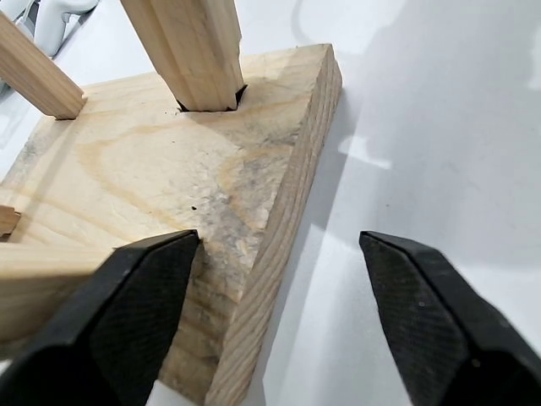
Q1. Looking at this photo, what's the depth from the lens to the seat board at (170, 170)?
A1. 12.2 centimeters.

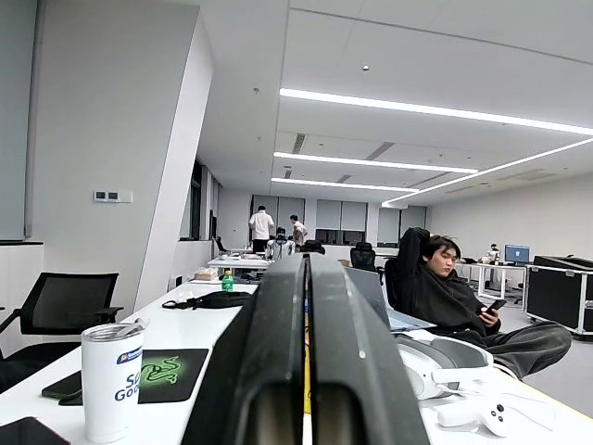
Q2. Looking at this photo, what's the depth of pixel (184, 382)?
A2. 62.4 centimeters.

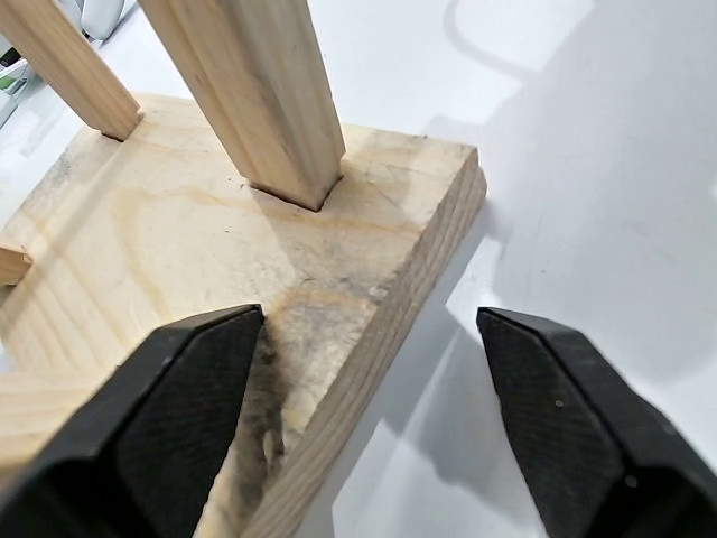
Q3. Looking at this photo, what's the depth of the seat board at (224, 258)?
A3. 11.7 centimeters.

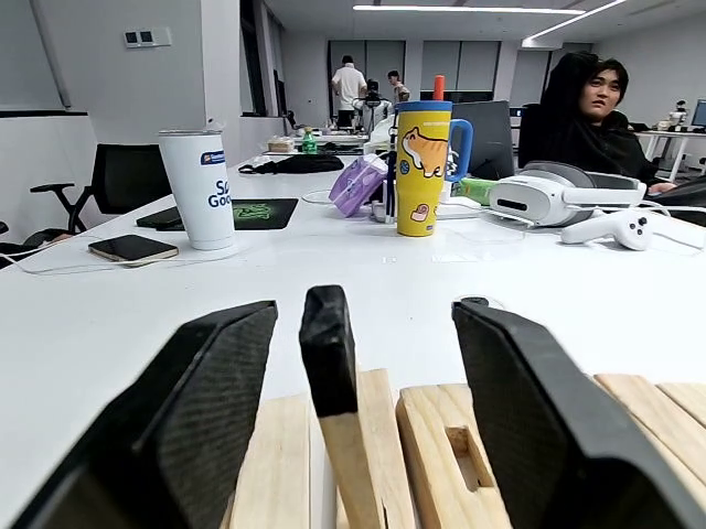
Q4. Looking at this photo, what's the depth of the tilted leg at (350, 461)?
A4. 8.5 centimeters.

